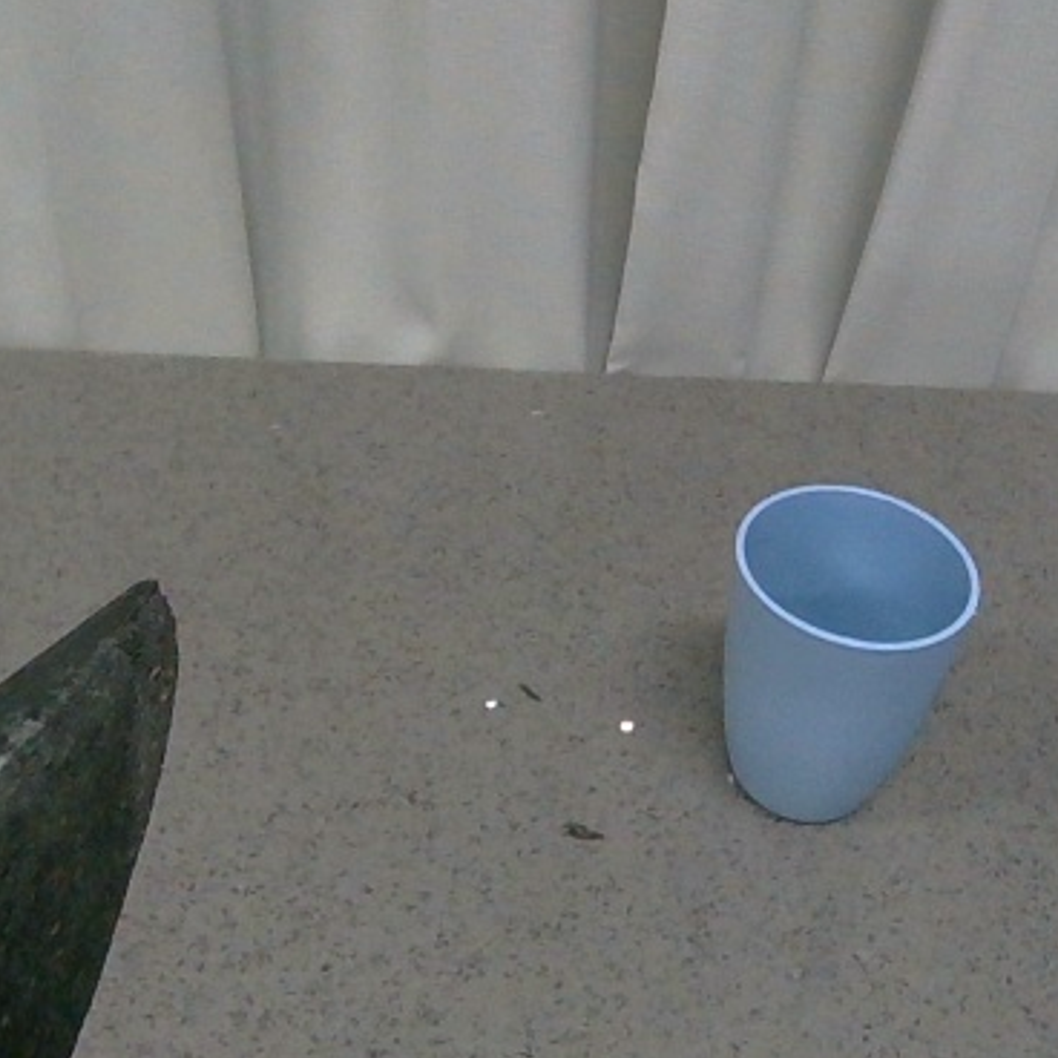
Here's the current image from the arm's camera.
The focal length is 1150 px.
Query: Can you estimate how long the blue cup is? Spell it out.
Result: twelve centimetres
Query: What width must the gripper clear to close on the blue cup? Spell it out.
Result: seven centimetres
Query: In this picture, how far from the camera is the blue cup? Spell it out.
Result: forty-two centimetres
